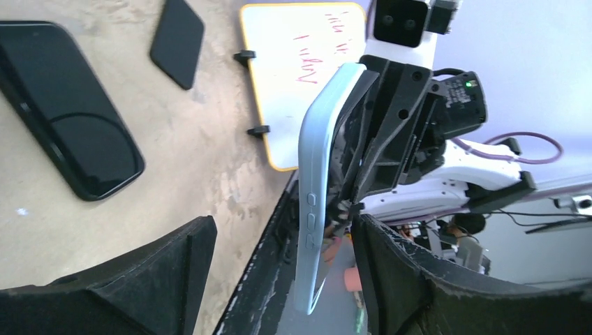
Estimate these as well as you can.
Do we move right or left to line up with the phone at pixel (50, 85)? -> Left
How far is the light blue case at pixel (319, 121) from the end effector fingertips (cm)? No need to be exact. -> 6 centimeters
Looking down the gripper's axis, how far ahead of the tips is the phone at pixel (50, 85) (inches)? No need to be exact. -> 5 inches
